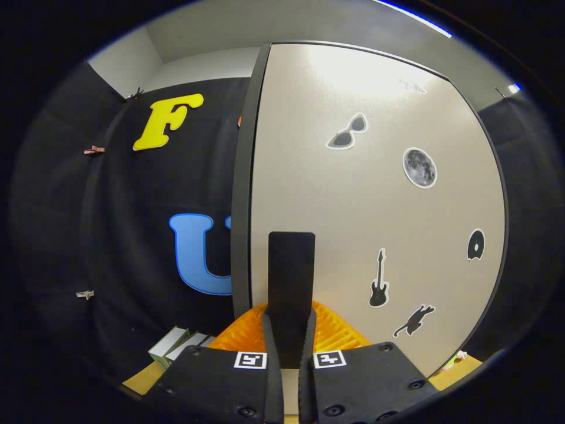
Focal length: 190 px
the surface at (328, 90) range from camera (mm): 163
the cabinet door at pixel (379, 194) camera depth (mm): 149
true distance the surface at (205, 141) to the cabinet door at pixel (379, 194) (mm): 635
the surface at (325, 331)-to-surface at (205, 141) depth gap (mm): 506
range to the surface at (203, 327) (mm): 499
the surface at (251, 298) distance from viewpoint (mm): 144
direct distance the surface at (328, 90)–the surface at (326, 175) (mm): 118
